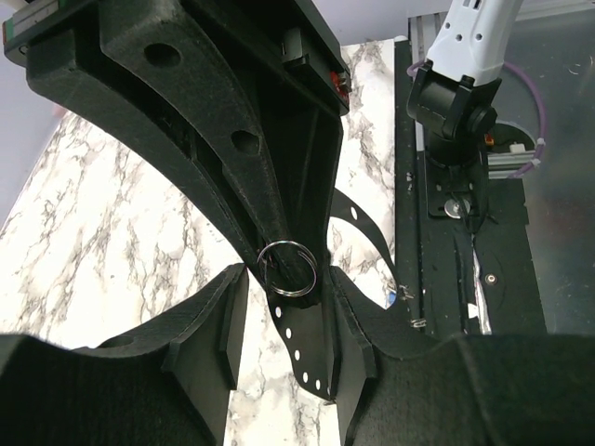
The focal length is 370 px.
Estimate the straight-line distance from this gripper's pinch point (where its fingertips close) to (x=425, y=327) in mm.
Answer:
317

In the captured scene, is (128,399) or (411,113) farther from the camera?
(411,113)

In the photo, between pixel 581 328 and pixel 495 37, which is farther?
pixel 581 328

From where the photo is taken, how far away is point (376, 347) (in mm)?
69

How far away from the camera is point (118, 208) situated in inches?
24.36

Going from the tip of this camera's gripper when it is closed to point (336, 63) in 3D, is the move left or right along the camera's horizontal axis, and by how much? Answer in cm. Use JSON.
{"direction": "right", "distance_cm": 2.0}

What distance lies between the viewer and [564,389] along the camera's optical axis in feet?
0.10

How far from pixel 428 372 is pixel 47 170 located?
86.4cm

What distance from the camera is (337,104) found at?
5.77 inches

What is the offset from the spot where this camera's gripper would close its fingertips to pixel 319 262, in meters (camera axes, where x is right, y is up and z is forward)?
(0.015, 0.004, 0.005)

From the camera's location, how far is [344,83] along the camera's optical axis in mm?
145

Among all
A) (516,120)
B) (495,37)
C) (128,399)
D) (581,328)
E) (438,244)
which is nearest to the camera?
(128,399)

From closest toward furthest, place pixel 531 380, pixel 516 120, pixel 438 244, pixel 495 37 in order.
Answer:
pixel 531 380, pixel 495 37, pixel 438 244, pixel 516 120

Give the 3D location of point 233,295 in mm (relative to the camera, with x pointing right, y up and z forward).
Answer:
(-24, -24, 130)

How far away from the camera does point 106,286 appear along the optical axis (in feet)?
1.80

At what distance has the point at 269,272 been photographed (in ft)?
0.48

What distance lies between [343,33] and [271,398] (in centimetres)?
61.9

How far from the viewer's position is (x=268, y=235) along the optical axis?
135 mm

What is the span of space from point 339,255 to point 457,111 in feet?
0.71

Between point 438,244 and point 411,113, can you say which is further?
point 438,244

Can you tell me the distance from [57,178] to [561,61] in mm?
885

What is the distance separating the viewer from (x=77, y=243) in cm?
60.5

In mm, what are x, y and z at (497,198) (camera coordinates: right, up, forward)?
(249, 37, 458)

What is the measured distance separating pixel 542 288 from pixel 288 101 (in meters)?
0.40

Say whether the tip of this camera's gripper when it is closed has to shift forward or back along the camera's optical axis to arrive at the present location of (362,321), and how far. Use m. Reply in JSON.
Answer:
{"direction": "back", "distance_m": 0.060}

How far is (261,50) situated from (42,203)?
2.441ft

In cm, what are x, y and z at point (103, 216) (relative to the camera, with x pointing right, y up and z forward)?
(-33.7, 2.0, 61.9)
